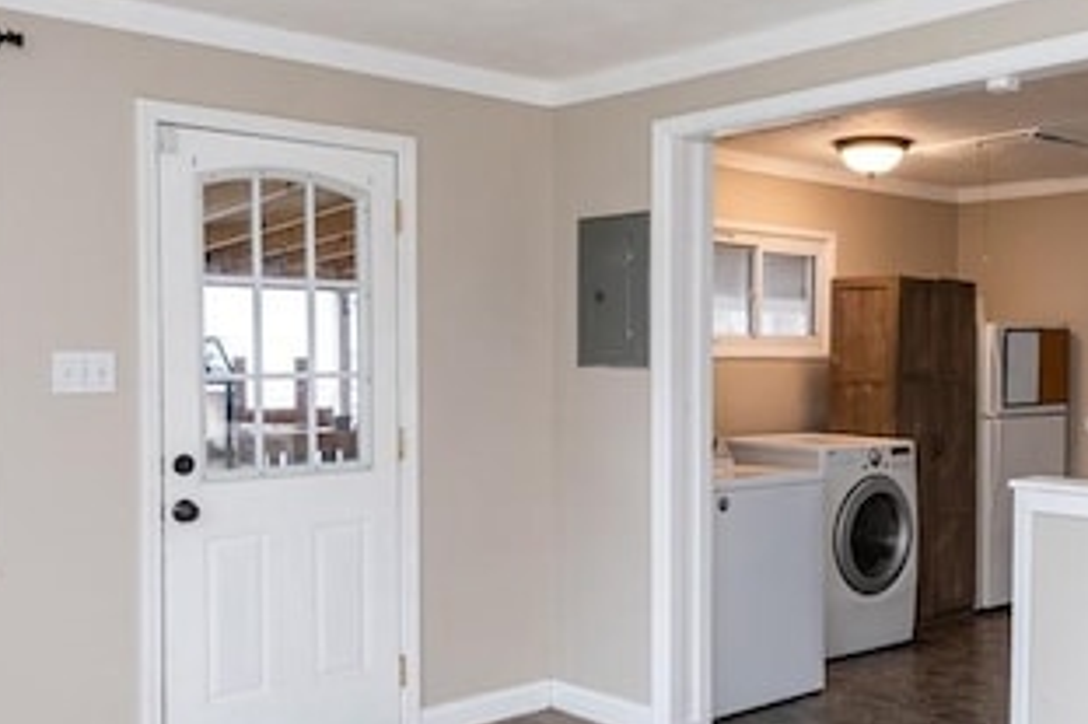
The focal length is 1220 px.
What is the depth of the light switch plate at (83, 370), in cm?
358.8
